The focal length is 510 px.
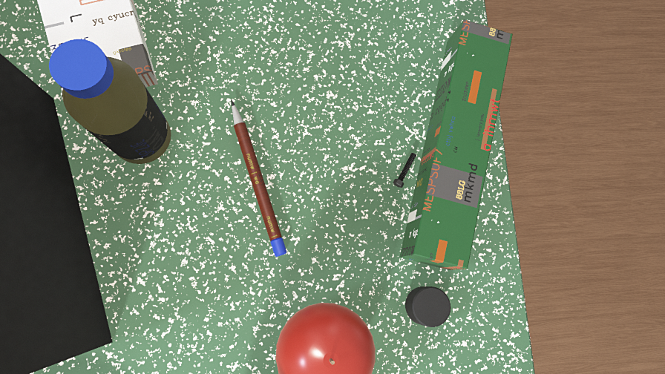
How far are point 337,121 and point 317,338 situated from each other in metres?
0.19

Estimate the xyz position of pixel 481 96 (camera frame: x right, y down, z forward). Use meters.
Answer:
(0.120, -0.073, 0.412)

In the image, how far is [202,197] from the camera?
16.26 inches

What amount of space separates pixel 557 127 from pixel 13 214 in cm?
132.3

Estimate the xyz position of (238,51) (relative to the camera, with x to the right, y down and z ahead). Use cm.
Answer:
(-8.1, -11.7, 43.9)

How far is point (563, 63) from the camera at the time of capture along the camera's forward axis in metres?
1.38

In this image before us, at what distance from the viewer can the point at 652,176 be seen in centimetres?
135.3

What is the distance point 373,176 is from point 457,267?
0.10m

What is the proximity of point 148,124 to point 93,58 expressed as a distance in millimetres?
76

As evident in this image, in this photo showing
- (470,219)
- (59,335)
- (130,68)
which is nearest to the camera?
(59,335)

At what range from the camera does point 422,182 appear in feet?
1.35

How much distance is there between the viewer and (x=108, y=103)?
303 millimetres

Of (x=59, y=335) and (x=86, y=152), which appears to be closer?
(x=59, y=335)

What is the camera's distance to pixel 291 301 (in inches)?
16.00

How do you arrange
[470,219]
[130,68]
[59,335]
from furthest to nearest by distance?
[470,219]
[130,68]
[59,335]

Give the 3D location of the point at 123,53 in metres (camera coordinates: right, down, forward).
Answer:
(-0.163, -0.105, 0.399)

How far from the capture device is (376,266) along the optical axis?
1.377 ft

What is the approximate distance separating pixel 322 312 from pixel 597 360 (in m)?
1.15

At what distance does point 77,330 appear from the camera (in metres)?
0.33

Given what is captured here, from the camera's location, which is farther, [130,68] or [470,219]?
[470,219]

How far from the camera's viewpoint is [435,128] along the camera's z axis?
1.378ft

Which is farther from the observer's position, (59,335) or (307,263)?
(307,263)

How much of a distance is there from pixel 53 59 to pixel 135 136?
8.1 cm
